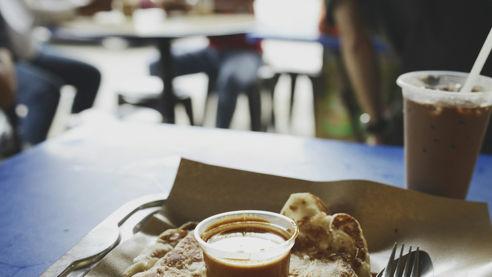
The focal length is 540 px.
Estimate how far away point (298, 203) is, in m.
0.461
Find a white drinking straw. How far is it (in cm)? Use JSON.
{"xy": [491, 38], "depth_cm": 45.5}
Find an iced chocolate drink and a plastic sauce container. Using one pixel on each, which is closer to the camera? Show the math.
Iced chocolate drink: pixel (444, 129), depth ≈ 49.3 cm
Plastic sauce container: pixel (246, 251), depth ≈ 37.1 cm
Comparison: 37.1 < 49.3
Answer: plastic sauce container
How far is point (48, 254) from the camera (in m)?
0.441
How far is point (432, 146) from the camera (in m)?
0.507
